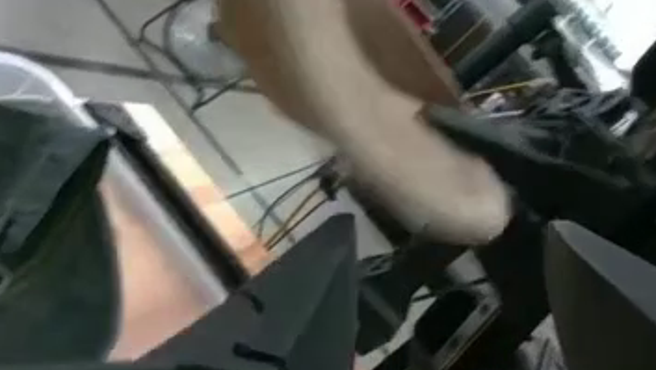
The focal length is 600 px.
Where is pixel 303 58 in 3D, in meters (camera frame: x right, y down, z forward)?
(-0.005, -0.029, 0.138)

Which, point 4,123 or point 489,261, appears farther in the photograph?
point 4,123

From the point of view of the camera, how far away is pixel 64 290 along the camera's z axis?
413 mm

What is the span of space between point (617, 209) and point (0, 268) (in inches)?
13.69

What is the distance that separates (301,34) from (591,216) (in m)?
0.129

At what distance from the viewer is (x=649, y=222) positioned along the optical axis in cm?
20.8

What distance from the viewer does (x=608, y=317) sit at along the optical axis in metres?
0.078

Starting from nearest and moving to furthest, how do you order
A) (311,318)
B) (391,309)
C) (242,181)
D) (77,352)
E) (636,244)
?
(311,318) → (636,244) → (77,352) → (391,309) → (242,181)

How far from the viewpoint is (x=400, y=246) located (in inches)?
24.78

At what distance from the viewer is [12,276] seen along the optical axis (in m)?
0.391

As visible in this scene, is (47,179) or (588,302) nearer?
(588,302)

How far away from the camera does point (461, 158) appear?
197 millimetres

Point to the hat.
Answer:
[316, 41]

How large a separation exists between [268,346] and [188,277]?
0.635 metres

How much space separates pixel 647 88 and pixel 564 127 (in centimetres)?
3.9

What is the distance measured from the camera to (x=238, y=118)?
3467 millimetres

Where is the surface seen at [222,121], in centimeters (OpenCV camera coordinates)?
(-54.8, -34.2, 327.7)

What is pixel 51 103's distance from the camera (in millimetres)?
454
